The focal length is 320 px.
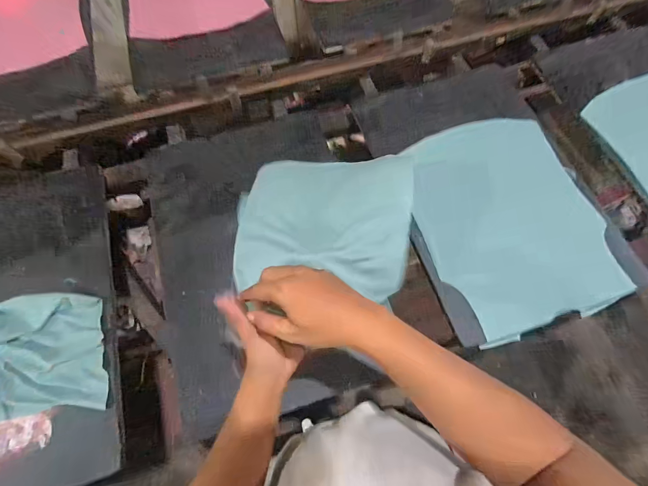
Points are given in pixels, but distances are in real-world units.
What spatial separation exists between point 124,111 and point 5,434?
71.2cm

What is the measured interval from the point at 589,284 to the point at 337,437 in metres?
0.602

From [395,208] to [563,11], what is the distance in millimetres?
859

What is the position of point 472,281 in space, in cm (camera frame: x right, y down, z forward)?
(36.4, 9.6, 79.0)

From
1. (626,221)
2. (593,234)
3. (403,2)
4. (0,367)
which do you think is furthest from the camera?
(403,2)

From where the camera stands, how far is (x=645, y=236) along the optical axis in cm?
69.1

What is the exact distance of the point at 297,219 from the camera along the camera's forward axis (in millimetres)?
536

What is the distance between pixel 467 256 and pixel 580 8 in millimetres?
754

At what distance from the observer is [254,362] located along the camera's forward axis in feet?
1.251

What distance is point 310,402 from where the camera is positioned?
51.6 cm

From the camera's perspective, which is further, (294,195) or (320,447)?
(294,195)

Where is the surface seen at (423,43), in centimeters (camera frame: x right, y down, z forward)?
(26.0, -52.1, 84.2)

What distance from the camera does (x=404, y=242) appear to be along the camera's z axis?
0.514 metres

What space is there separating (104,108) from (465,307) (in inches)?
38.21

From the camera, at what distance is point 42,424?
52.3 centimetres

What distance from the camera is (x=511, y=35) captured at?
0.884m

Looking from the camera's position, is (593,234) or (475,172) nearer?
(593,234)

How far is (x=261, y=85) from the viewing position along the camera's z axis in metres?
0.798

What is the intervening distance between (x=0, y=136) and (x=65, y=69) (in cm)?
24.5

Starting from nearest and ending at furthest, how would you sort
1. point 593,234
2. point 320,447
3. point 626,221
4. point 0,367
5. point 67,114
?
point 320,447 < point 0,367 < point 593,234 < point 626,221 < point 67,114

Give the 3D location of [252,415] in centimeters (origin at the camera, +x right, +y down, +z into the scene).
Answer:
(-8.2, 19.8, 36.8)

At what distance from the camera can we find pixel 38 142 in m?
0.701

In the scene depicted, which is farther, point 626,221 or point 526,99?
point 526,99
